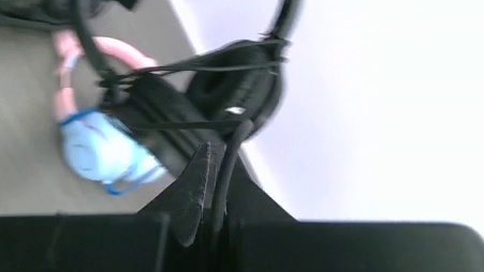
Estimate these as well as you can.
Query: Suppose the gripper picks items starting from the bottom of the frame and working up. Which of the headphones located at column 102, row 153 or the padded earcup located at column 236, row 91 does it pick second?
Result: the padded earcup
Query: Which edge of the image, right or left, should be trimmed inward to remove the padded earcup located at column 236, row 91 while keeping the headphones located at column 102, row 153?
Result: right
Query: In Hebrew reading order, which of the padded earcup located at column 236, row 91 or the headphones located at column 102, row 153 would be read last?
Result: the headphones
